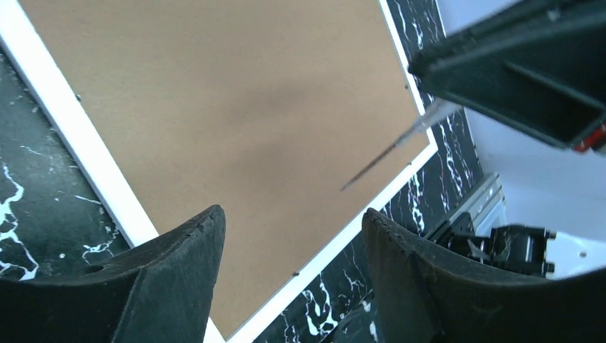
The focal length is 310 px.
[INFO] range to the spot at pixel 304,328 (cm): 33
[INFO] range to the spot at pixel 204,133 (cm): 26
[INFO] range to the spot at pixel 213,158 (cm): 27
